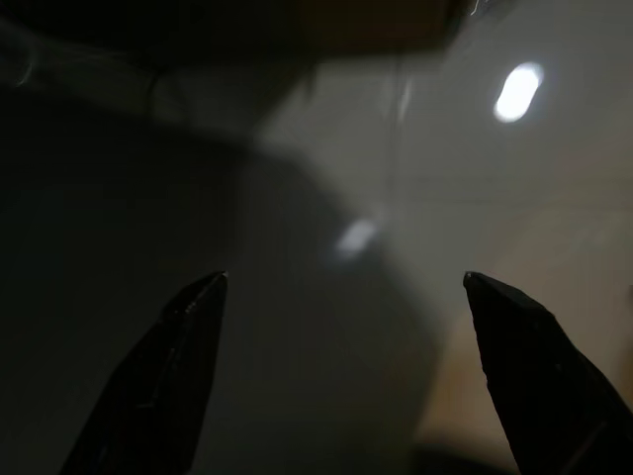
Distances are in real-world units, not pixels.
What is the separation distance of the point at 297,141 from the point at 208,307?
0.902 m

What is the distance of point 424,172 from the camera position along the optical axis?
33.18 inches

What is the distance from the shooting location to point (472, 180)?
32.26 inches

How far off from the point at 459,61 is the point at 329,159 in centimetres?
33.6

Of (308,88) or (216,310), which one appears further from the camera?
(308,88)

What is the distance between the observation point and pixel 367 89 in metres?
0.862

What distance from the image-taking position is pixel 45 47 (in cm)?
79.5

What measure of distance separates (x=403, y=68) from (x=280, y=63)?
0.958 feet

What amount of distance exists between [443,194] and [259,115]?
0.485m

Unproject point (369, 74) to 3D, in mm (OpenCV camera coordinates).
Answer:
(110, -352, 856)

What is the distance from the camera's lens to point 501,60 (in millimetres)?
781

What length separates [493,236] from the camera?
822 millimetres

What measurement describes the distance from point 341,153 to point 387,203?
0.154 m

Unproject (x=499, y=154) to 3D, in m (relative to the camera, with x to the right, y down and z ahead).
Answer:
(0.371, -0.169, 0.807)

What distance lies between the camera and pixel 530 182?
80.9 centimetres

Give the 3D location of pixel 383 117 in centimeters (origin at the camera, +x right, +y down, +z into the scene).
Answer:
(14.0, -26.0, 85.8)

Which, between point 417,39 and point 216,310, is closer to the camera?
point 216,310

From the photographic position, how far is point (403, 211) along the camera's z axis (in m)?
0.867

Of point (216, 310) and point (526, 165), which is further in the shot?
point (526, 165)

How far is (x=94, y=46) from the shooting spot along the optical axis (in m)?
0.847

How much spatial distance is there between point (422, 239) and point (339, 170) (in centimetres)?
24.4
